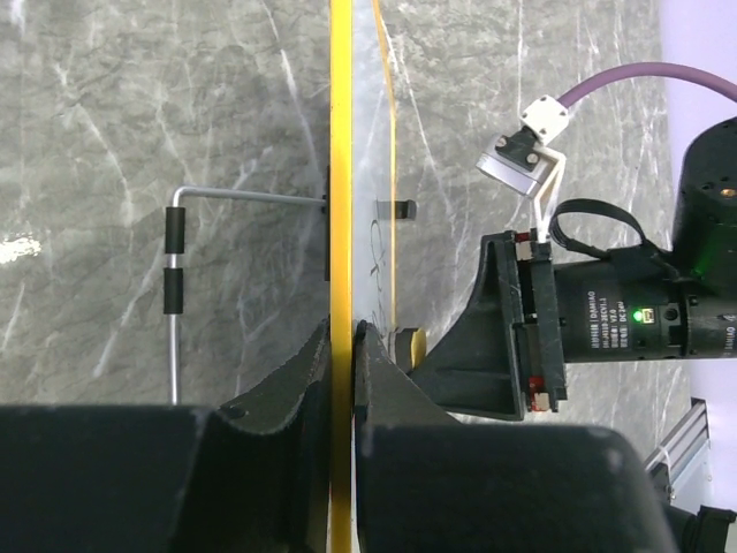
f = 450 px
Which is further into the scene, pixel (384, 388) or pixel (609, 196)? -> pixel (609, 196)
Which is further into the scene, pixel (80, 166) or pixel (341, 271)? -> pixel (80, 166)
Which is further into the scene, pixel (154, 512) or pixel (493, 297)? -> pixel (493, 297)
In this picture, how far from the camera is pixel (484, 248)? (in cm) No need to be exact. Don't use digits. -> twenty-four centimetres
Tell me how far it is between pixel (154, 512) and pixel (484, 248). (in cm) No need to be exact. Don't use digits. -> twenty-three centimetres
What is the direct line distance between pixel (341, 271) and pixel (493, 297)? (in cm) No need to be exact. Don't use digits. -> fifteen centimetres
